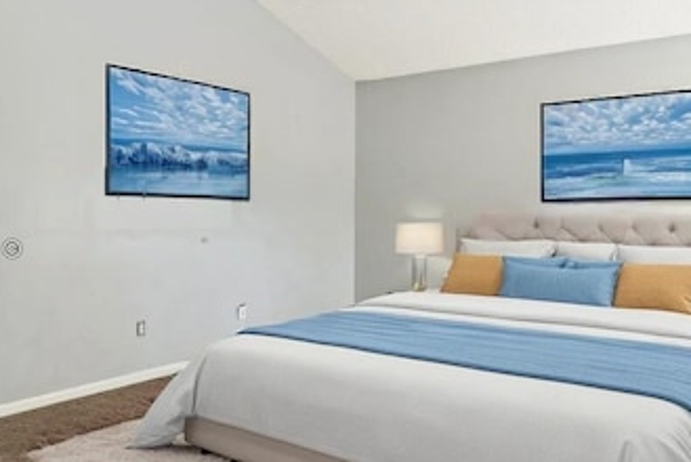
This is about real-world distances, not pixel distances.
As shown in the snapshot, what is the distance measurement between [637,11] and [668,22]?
259mm

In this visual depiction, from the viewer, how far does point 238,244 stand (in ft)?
17.2

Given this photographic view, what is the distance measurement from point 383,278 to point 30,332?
10.8 ft

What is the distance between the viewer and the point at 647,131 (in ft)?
16.2

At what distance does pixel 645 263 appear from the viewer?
4422mm

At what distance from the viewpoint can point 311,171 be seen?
597 cm

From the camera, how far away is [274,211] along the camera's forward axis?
5580mm

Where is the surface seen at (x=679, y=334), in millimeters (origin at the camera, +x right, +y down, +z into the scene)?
(1615, 499, 3343)

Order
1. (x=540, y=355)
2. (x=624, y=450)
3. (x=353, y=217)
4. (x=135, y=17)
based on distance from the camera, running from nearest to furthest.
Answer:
(x=624, y=450) → (x=540, y=355) → (x=135, y=17) → (x=353, y=217)

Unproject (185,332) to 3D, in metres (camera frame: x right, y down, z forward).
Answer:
(-1.17, 0.73, 4.87)

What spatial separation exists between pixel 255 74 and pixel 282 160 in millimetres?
757

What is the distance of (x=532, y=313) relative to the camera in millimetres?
3859

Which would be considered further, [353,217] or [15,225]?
[353,217]

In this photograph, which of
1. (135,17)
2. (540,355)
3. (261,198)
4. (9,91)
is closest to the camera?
(540,355)

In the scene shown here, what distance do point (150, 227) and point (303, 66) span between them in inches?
83.9

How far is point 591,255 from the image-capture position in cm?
476

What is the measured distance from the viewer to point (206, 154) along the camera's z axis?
4923 mm

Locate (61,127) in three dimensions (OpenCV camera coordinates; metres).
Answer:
(-1.73, -0.64, 4.00)

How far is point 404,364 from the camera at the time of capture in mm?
2775

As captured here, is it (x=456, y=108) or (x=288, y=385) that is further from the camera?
(x=456, y=108)

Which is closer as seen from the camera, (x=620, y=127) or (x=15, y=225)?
(x=15, y=225)

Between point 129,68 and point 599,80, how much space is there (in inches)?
136

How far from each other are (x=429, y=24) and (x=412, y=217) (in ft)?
5.76
